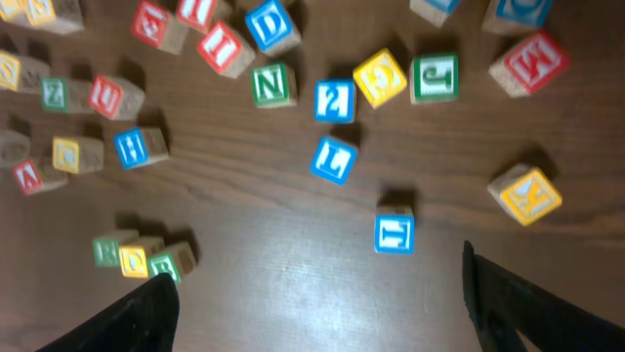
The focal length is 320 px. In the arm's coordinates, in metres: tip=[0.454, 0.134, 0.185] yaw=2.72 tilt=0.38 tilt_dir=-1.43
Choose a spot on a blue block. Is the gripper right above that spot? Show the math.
Blue block: at (337, 154)
Spot straight below the gripper: (355, 191)
Offset right in the picture ≈ -0.013 m
Offset up in the picture ≈ 0.034 m
Picture right, in the arm's axes = (cos(yaw), sin(yaw)) = (cos(2.72), sin(2.72)) = (-0.912, 0.409)
Picture up, in the arm's axes = (-sin(yaw), cos(yaw)) = (-0.409, -0.912)
Move = offset right × picture right + offset up × picture up = -0.013 × (-0.912, 0.409) + 0.034 × (-0.409, -0.912) = (-0.002, -0.036) m
Target = tip + move = (0.454, 0.134) + (-0.002, -0.036) = (0.452, 0.098) m
Distance to move = √((-0.002)² + (-0.036)²) = 0.036 m
Lined up (within 0.02 m)? 0.036 ≥ 0.02, so no
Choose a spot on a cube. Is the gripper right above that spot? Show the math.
Cube: at (378, 74)
Spot straight below the gripper: (355, 191)
Offset right in the picture ≈ 0.017 m
Offset up in the picture ≈ 0.093 m
Picture right, in the arm's axes = (cos(yaw), sin(yaw)) = (cos(2.72), sin(2.72)) = (-0.912, 0.409)
Picture up, in the arm's axes = (-sin(yaw), cos(yaw)) = (-0.409, -0.912)
Move = offset right × picture right + offset up × picture up = 0.017 × (-0.912, 0.409) + 0.093 × (-0.409, -0.912) = (-0.054, -0.078) m
Target = tip + move = (0.454, 0.134) + (-0.054, -0.078) = (0.400, 0.056) m
Distance to move = √((-0.054)² + (-0.078)²) = 0.095 m
Lined up (within 0.02 m)? 0.095 ≥ 0.02, so no
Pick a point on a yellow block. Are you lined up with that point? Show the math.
Yellow block: at (65, 150)
Spot straight below the gripper: (355, 191)
Offset right in the picture ≈ -0.277 m
Offset up in the picture ≈ 0.035 m
Picture right, in the arm's axes = (cos(yaw), sin(yaw)) = (cos(2.72), sin(2.72)) = (-0.912, 0.409)
Picture up, in the arm's axes = (-sin(yaw), cos(yaw)) = (-0.409, -0.912)
Move = offset right × picture right + offset up × picture up = -0.277 × (-0.912, 0.409) + 0.035 × (-0.409, -0.912) = (0.238, -0.145) m
Target = tip + move = (0.454, 0.134) + (0.238, -0.145) = (0.692, -0.011) m
Distance to move = √(0.238² + (-0.145)²) = 0.279 m
Lined up (within 0.02 m)? 0.279 ≥ 0.02, so no
